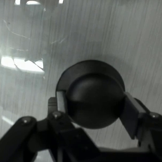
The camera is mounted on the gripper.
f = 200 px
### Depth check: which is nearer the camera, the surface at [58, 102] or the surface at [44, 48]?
The nearer one is the surface at [58, 102].

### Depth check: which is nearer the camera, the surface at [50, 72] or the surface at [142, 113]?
The nearer one is the surface at [142, 113].

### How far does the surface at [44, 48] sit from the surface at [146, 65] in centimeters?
Estimated: 10.5cm.

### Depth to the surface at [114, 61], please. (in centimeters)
Looks like 20.8cm.

